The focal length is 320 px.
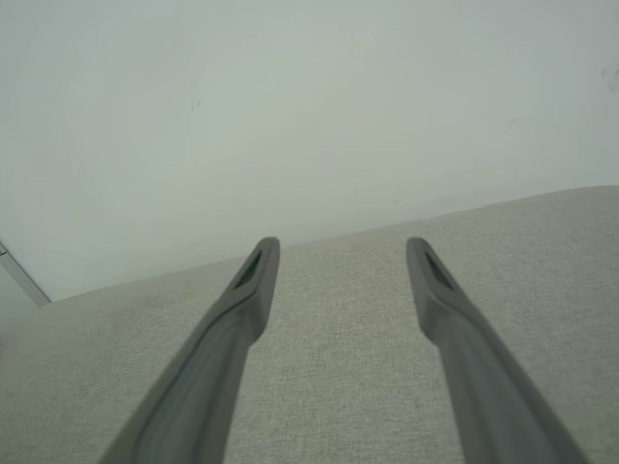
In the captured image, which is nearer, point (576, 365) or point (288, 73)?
point (576, 365)

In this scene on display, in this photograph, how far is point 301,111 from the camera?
1.890ft

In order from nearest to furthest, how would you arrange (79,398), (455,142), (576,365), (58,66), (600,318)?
1. (576,365)
2. (600,318)
3. (79,398)
4. (455,142)
5. (58,66)

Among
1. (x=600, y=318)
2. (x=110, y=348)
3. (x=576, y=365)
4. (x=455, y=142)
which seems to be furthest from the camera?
(x=455, y=142)

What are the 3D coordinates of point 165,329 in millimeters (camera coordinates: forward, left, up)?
(398, 174, -118)

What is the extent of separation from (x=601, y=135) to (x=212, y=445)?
0.730 meters

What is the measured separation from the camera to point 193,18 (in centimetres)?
54.3

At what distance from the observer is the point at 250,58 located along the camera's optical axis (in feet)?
1.818

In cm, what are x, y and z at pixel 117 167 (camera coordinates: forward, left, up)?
(69.3, 40.1, 13.5)

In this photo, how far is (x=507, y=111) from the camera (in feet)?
1.691

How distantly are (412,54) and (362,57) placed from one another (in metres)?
0.082

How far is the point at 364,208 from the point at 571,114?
15.81 inches

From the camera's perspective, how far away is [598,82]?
470 millimetres

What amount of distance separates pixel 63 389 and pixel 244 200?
419 millimetres

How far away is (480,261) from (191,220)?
0.594 m

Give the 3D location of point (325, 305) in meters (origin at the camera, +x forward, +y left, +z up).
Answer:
(0.339, -0.018, -0.078)

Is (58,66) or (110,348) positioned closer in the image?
(110,348)

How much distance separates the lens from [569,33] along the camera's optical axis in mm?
450

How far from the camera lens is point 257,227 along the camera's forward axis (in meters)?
0.700

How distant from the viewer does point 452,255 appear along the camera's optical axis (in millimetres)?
347

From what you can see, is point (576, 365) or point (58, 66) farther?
point (58, 66)

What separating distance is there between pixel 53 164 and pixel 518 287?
2.909 feet

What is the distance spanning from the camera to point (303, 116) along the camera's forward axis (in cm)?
58.0
